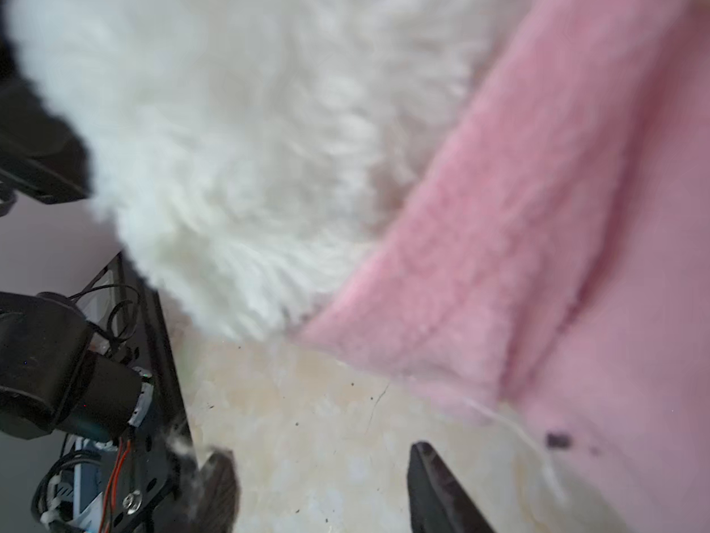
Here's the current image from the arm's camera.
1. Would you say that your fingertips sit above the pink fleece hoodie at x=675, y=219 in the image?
no
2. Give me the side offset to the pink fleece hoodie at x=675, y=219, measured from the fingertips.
right 4.6 centimeters
